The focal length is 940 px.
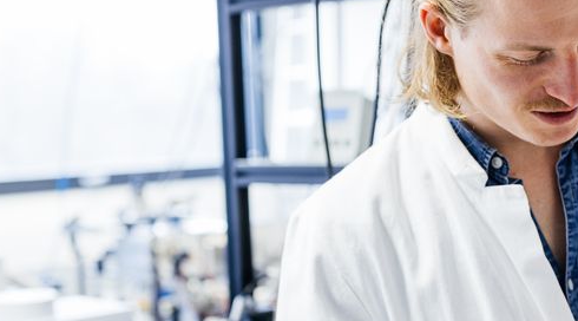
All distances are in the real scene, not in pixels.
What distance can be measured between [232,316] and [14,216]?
2159 millimetres

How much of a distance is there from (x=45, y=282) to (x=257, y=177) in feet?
3.67

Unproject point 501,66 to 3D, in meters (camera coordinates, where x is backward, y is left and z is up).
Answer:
(-1.02, -0.23, 0.10)

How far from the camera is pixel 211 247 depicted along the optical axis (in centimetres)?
232

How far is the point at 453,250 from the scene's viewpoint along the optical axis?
3.47 ft

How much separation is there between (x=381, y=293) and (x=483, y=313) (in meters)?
0.12

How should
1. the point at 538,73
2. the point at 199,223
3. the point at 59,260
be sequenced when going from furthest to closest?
the point at 59,260 → the point at 199,223 → the point at 538,73

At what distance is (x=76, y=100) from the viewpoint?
4.08 m

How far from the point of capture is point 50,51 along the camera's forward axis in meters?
3.99

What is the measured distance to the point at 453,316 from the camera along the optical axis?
1029mm

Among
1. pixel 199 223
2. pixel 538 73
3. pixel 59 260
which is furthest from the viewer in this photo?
pixel 59 260

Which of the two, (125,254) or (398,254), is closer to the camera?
(398,254)

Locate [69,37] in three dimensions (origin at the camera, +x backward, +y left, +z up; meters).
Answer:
(-4.02, 0.88, 0.49)

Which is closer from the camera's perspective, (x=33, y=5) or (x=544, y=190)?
(x=544, y=190)

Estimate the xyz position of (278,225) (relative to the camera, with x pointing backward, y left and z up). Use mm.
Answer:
(-2475, 25, -172)

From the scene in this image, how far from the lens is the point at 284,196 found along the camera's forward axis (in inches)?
122

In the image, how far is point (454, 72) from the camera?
116 centimetres

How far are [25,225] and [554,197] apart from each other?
3063mm

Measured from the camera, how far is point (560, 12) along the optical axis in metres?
0.98

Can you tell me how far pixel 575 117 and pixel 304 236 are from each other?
336 mm

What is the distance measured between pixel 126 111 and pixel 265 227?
1.99m

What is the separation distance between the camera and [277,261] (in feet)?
7.77
